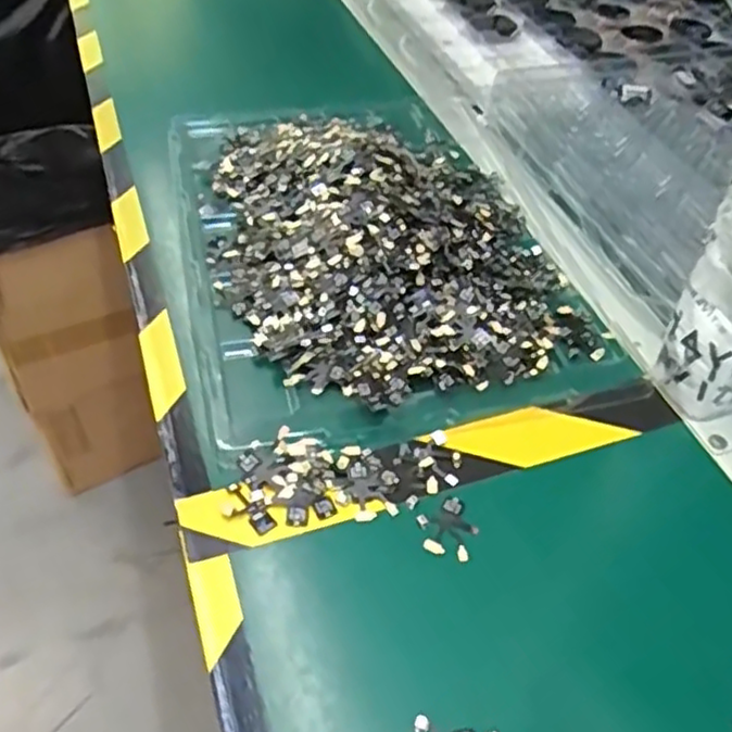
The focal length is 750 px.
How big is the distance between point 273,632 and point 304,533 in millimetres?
56

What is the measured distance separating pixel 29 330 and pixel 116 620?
17.76 inches

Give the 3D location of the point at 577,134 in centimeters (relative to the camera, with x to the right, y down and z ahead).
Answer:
(17.9, -19.6, 63.3)

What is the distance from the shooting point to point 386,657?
348 mm

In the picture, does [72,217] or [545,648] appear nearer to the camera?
[545,648]

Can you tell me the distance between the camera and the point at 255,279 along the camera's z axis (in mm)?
520

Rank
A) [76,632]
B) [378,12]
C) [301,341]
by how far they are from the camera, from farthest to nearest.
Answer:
1. [76,632]
2. [378,12]
3. [301,341]

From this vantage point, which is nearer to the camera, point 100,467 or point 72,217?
point 72,217

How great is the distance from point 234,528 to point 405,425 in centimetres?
11.6

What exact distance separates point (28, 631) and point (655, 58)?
1134 mm

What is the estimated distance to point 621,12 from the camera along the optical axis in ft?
2.91

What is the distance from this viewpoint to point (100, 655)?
1094 mm

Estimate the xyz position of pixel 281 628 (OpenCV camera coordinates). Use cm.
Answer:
(-4.0, 12.4, 35.5)

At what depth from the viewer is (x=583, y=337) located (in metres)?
0.50

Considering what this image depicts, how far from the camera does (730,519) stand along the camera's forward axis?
1.351ft

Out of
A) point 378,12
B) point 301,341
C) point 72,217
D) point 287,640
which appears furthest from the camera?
point 72,217

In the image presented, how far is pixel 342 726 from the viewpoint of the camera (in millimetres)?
327

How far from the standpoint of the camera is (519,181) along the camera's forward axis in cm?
61.9

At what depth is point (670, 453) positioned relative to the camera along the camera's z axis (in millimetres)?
441

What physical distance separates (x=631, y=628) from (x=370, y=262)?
0.28 meters

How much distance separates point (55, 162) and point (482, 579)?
77.5 centimetres

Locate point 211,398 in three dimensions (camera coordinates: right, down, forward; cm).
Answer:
(-9.5, 2.0, 45.8)

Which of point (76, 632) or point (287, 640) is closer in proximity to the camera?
point (287, 640)
